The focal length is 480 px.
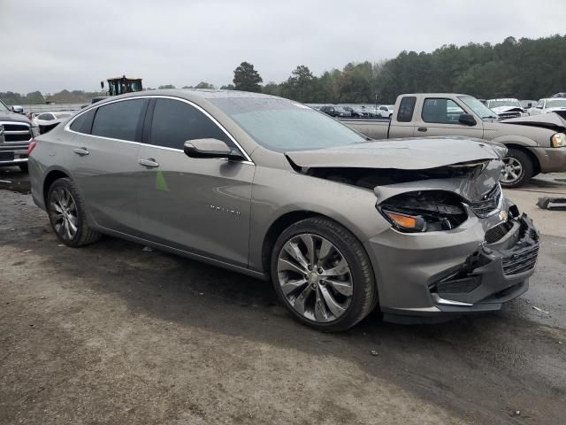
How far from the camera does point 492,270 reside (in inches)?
115

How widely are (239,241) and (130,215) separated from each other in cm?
129

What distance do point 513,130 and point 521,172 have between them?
30.5 inches

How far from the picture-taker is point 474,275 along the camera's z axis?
2.93m

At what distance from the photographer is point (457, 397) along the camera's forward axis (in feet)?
8.49

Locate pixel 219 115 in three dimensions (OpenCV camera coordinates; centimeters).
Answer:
(-50, -76, 376)

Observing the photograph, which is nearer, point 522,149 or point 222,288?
point 222,288

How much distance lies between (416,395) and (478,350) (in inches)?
28.6

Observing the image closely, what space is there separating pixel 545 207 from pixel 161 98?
18.5 feet

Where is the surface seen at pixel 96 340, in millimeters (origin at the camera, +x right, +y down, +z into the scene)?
(-1223, 839, 3154)

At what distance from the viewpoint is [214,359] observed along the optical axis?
2938 millimetres

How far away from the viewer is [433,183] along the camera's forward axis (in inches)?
119

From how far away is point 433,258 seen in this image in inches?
111

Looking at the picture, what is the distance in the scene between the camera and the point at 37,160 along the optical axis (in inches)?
204

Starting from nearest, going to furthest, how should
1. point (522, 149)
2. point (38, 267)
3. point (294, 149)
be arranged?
point (294, 149)
point (38, 267)
point (522, 149)

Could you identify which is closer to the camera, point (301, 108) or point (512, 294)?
point (512, 294)

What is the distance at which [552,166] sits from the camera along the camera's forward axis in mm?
8594

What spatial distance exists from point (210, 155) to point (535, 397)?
2523 millimetres

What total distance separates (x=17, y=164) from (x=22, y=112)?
7.15 ft

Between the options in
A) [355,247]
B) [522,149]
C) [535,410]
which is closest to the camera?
[535,410]

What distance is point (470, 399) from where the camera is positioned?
8.43 ft

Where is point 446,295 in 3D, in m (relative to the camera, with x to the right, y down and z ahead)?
(0.99, 0.50, 2.92)
